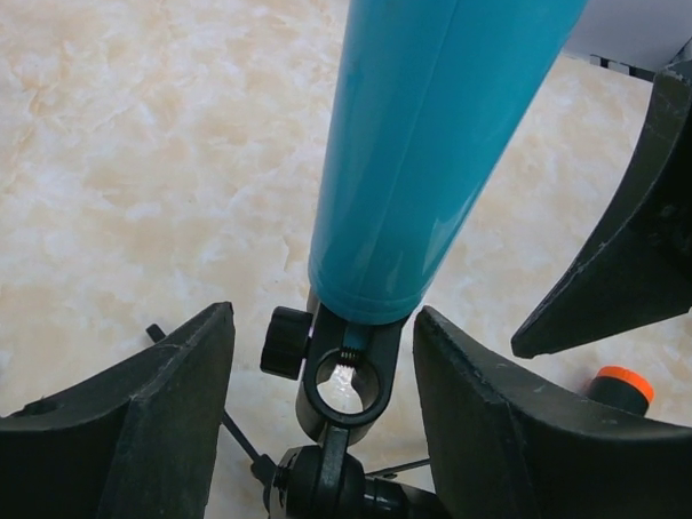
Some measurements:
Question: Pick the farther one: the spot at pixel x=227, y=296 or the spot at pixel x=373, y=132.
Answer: the spot at pixel x=227, y=296

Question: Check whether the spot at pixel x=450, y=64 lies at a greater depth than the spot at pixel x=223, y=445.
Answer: no

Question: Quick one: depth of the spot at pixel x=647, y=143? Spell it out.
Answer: seven inches

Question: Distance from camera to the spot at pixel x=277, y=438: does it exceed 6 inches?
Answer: yes

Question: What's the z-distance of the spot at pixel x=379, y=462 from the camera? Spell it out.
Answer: eleven inches

